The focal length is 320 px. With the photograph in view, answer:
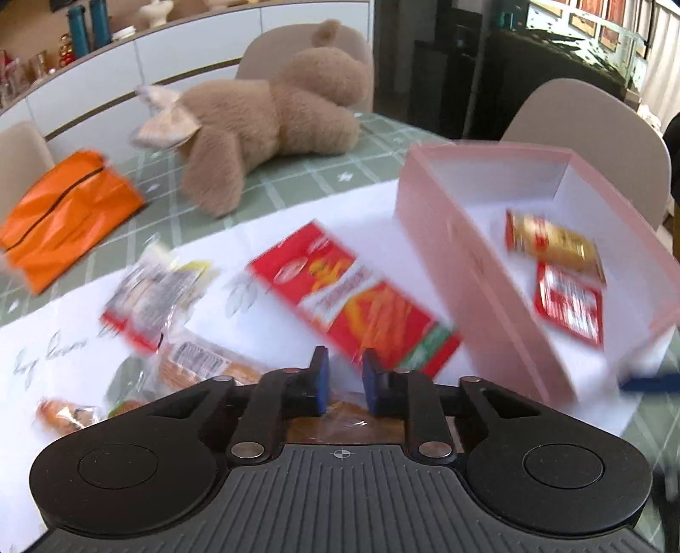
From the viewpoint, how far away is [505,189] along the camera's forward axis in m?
0.271

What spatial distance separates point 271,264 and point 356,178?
0.139 meters

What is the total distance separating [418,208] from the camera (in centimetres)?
21.8

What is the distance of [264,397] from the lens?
0.082m

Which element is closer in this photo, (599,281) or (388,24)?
(599,281)

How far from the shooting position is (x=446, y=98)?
5.661ft

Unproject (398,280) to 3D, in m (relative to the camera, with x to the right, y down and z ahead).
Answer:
(0.041, 0.000, 0.218)

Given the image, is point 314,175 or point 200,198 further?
point 314,175

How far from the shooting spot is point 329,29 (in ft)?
0.870

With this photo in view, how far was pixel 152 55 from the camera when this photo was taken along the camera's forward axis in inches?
26.51

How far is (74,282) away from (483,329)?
327 millimetres

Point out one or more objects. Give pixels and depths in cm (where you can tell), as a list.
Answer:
- packet [570, 304]: 19.5 cm
- cracker [553, 245]: 21.5 cm
- orange pouch [64, 209]
- brown plush bear [264, 115]: 26.1 cm
- box [476, 272]: 16.2 cm
- red snack bag [353, 294]: 19.7 cm

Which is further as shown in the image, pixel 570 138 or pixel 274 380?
pixel 570 138

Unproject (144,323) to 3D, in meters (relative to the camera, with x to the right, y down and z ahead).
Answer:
(-0.126, 0.027, 0.176)

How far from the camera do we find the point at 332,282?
0.203 m

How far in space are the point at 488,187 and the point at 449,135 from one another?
202.1 centimetres

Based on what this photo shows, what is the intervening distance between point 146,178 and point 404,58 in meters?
2.847

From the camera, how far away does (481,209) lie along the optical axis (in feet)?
0.889
